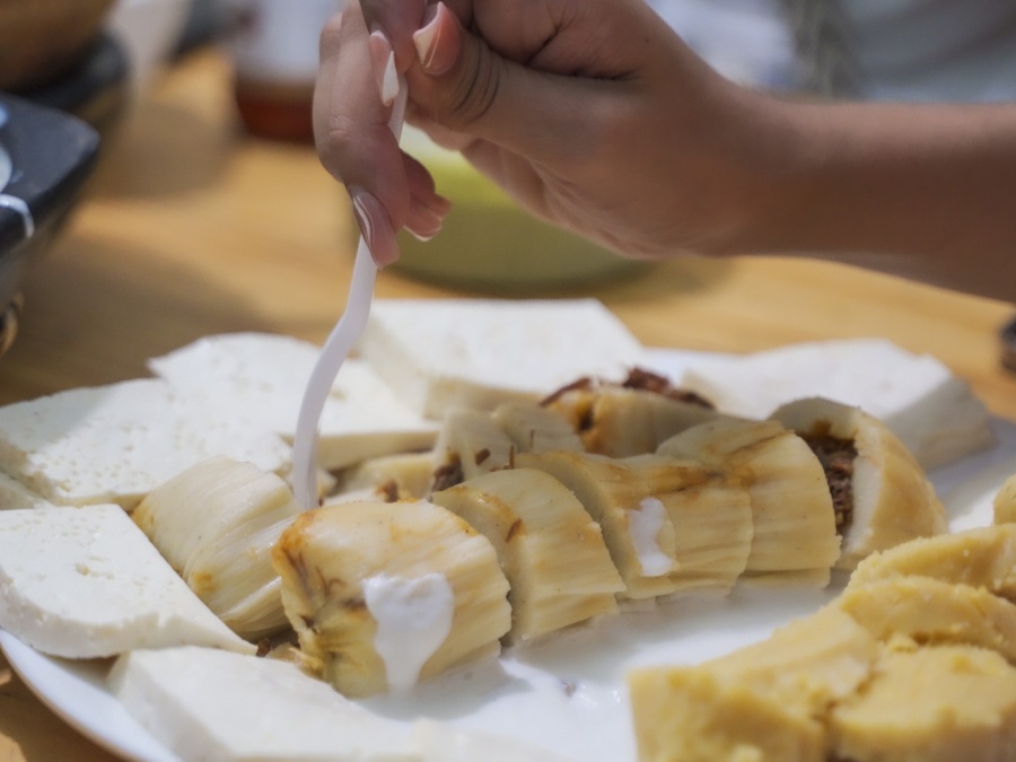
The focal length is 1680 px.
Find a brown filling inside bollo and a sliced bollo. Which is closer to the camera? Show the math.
Brown filling inside bollo: pixel (837, 473), depth ≈ 43.2 cm
Sliced bollo: pixel (391, 593), depth ≈ 36.5 cm
Comparison: 36.5 < 43.2
Closer: sliced bollo
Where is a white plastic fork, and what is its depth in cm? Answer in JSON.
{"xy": [336, 352], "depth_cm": 41.9}
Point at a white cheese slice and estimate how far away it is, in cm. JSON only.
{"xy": [856, 384], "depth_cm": 50.7}
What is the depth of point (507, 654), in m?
0.390
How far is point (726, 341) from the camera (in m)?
0.614
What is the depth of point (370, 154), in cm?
40.9
